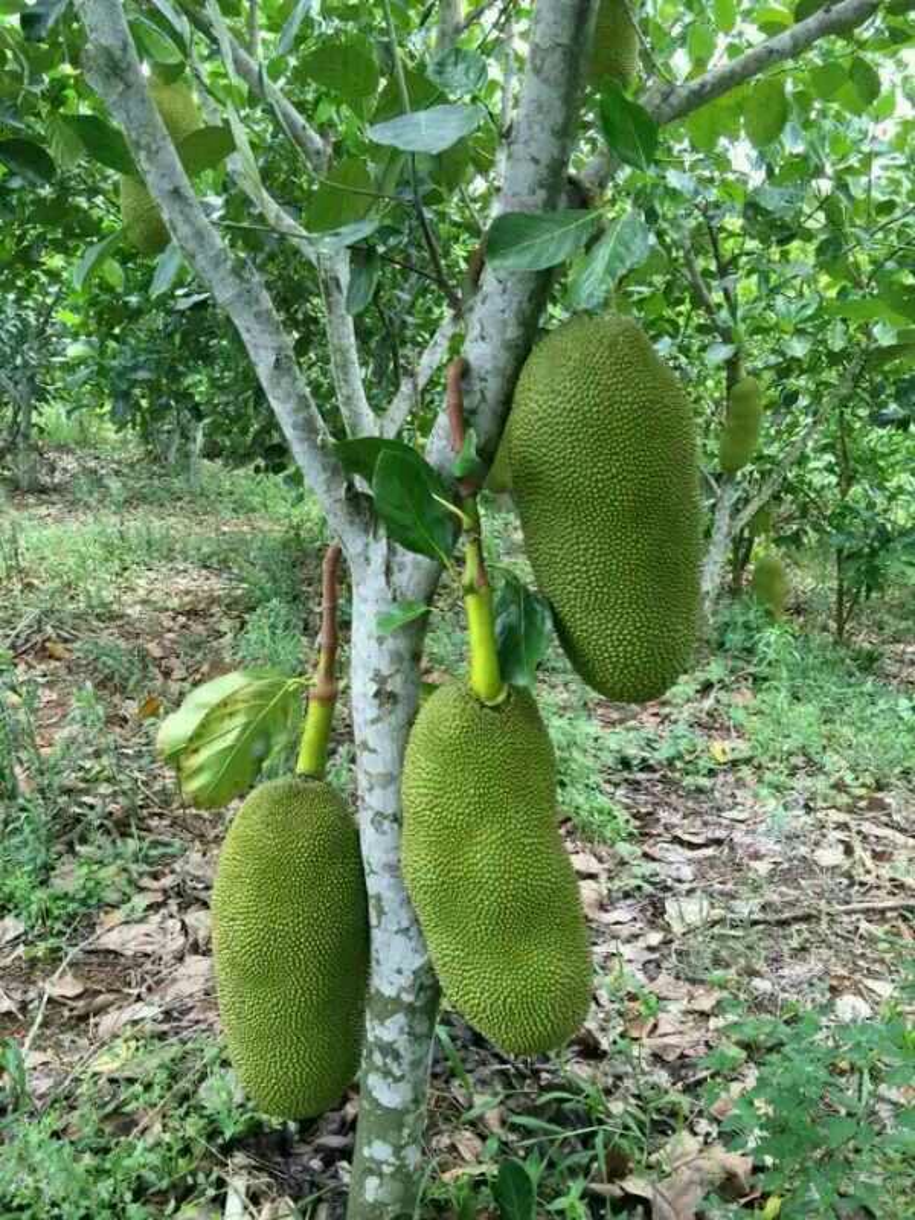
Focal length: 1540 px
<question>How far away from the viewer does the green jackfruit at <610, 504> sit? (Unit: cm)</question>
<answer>About 145.7 centimetres from the camera.</answer>
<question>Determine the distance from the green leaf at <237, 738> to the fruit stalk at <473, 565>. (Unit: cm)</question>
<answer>They're about 43.2 centimetres apart.</answer>
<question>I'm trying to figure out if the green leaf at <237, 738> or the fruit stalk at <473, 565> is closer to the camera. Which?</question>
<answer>Going with the fruit stalk.</answer>
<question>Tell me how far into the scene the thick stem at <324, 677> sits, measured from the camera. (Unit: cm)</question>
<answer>170.4 centimetres, roughly.</answer>
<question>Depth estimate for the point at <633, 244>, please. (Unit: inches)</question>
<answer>I'd say 54.9 inches.</answer>
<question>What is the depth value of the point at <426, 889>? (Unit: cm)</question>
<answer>Roughly 150.6 centimetres.</answer>
